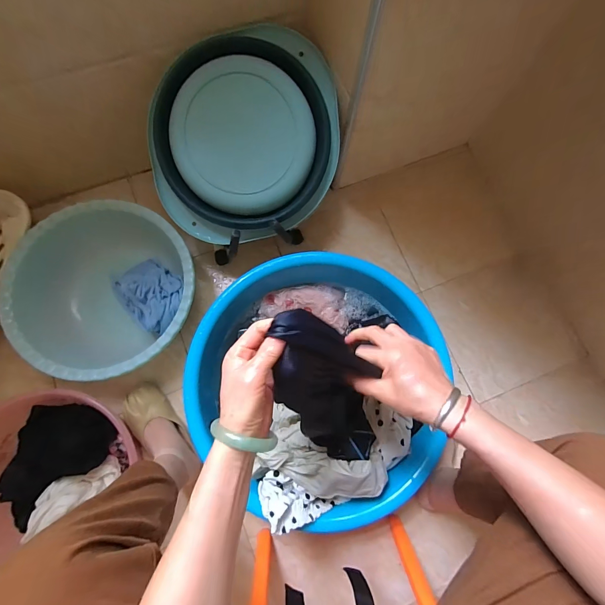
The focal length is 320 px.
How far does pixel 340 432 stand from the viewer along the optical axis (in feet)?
1.600

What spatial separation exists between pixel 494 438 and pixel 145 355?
59.1 centimetres

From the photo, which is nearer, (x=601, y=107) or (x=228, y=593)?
(x=228, y=593)

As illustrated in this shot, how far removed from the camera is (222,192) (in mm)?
627

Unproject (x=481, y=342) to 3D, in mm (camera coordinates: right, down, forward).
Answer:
(441, 99, 774)

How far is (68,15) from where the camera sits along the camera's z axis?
0.532m

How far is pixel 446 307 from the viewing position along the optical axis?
789mm

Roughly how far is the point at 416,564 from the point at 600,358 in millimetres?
628

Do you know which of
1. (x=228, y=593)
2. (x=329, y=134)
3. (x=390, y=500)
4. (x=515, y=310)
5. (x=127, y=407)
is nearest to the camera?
(x=228, y=593)

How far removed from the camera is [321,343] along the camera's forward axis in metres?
0.328

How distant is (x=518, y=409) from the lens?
2.394ft

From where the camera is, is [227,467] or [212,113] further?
[212,113]

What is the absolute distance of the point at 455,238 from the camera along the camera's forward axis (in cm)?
84.5

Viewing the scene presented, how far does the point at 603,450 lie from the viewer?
328 mm

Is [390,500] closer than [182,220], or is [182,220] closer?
[390,500]

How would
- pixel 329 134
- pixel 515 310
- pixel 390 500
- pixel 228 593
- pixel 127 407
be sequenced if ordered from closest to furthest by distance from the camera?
pixel 228 593 < pixel 390 500 < pixel 329 134 < pixel 127 407 < pixel 515 310

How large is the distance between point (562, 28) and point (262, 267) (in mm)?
681

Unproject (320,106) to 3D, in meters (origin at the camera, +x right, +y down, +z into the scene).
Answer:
(0.034, -0.374, 0.601)

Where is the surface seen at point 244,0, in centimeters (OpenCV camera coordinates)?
(-10.9, -56.8, 59.2)

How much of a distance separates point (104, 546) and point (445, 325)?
74.3 centimetres

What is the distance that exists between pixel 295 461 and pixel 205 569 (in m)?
0.312

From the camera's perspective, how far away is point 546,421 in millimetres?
713

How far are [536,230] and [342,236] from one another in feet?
1.555
